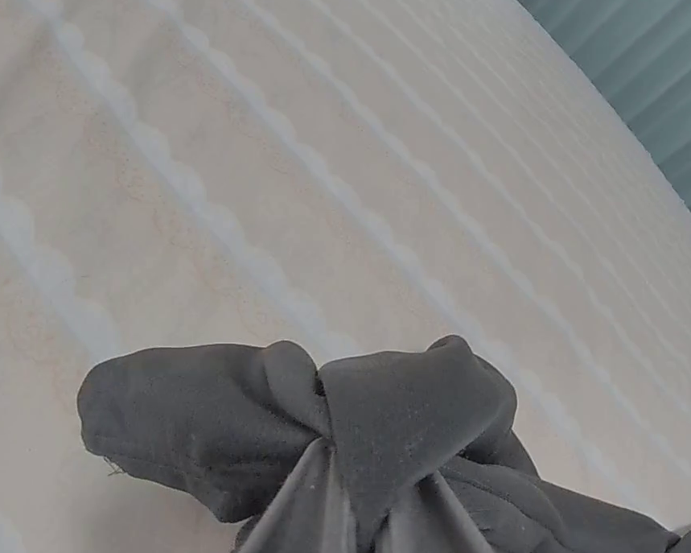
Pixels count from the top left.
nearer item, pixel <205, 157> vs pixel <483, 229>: Pixel <205, 157>.
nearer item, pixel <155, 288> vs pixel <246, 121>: Pixel <155, 288>.
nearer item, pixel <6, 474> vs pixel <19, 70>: Pixel <6, 474>.
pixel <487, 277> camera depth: 286 mm.
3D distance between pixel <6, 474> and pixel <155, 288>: 90 mm.
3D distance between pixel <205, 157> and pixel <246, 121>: 41 mm.
